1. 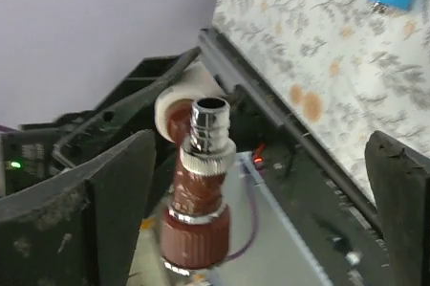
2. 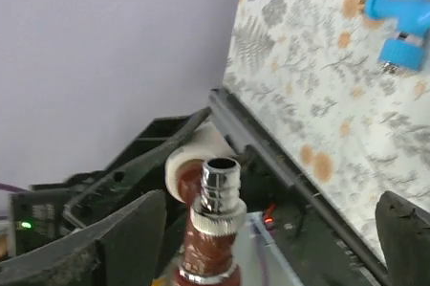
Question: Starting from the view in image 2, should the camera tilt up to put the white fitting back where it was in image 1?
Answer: no

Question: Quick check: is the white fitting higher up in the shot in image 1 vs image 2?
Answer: yes

